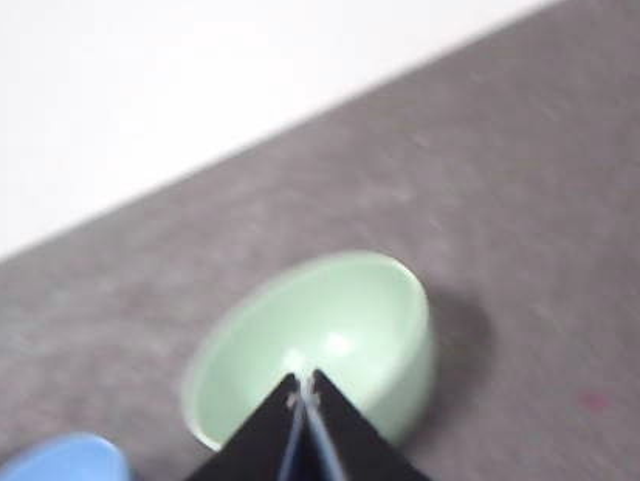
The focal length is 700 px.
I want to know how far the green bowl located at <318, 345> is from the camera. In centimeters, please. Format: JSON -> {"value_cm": 41.7}
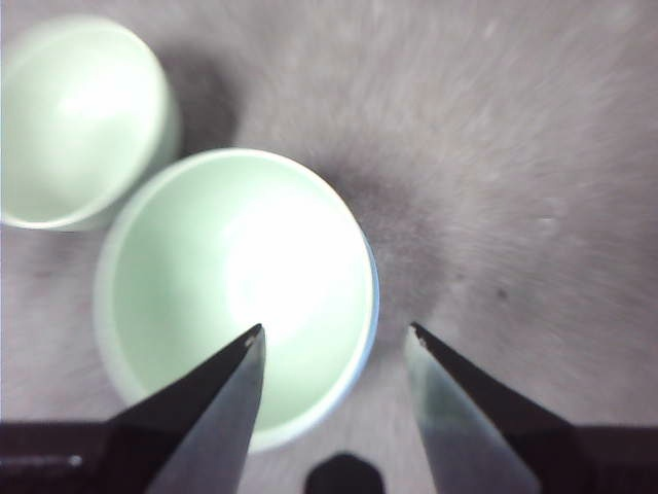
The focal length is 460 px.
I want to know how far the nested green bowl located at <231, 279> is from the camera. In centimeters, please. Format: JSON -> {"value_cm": 27.0}
